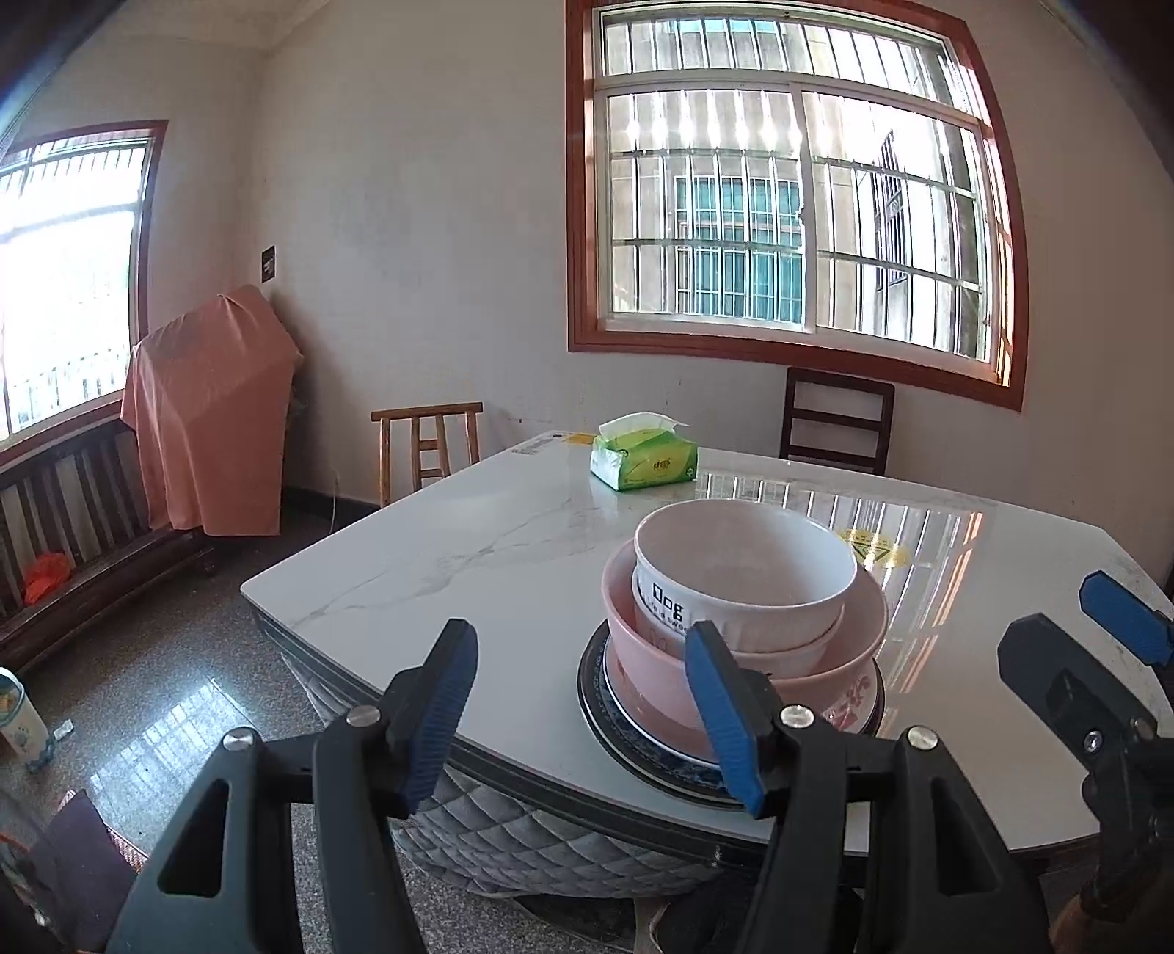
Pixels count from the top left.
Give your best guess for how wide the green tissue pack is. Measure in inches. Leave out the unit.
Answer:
4.1
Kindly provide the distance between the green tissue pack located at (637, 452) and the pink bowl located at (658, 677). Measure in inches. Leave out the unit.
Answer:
17.7
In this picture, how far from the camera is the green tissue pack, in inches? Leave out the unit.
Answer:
23.7
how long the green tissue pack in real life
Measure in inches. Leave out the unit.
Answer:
5.8
